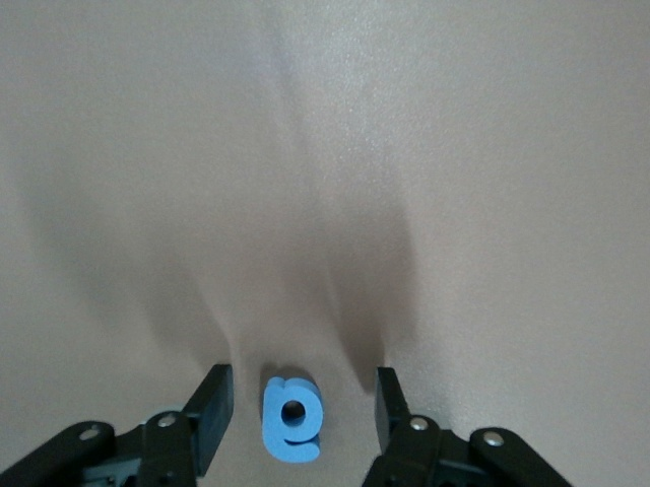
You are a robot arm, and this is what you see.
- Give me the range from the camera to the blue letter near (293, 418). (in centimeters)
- around 16.2 cm
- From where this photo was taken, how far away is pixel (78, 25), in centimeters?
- around 14.4 cm
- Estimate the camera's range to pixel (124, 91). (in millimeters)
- around 147 mm
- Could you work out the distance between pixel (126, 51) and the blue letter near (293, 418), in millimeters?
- around 157 mm
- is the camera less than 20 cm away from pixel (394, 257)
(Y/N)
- Y
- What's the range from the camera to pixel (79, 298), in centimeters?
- around 15.8 cm
